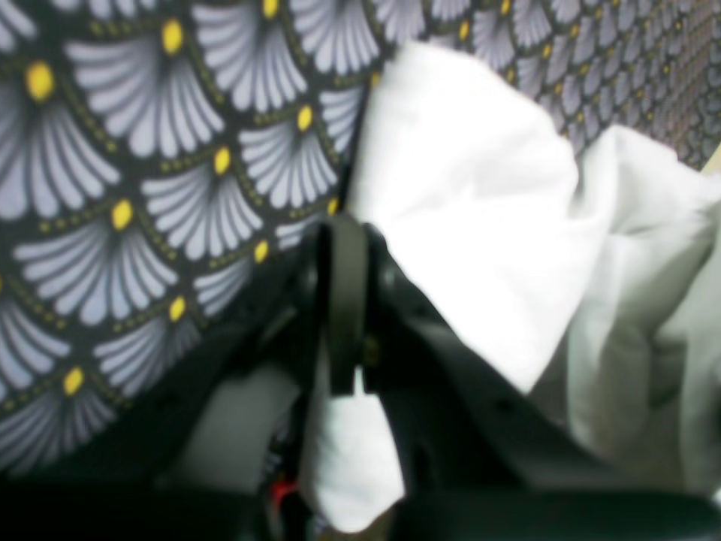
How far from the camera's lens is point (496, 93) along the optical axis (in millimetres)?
148

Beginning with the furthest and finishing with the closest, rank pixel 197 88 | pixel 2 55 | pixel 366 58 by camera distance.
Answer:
pixel 366 58, pixel 197 88, pixel 2 55

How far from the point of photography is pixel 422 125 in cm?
13.5

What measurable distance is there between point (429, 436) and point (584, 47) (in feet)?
0.763

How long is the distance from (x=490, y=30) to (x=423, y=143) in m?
0.067

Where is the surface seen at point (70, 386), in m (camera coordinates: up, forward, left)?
(-0.027, 0.089, 0.067)

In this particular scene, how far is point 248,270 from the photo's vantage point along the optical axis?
0.115m

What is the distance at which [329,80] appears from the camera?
0.383 feet

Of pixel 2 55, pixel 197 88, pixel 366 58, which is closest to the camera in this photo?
pixel 2 55

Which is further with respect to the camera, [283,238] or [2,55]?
[283,238]

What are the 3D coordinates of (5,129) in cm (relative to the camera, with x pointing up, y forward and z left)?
(2.6, 7.0, 6.5)

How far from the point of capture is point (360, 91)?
0.415ft

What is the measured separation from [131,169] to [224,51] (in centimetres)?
3.5

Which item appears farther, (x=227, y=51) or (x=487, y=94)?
(x=487, y=94)

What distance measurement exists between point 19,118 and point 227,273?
0.055m

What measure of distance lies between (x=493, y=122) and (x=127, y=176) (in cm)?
12.1

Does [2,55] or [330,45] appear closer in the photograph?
[2,55]

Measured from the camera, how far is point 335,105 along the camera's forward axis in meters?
0.121

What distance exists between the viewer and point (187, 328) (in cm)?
10.6

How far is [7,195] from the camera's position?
0.236 feet

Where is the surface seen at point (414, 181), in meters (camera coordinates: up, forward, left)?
(0.030, 0.140, -0.018)

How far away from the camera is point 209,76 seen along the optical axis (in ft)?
0.305

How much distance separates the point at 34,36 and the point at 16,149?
20 mm
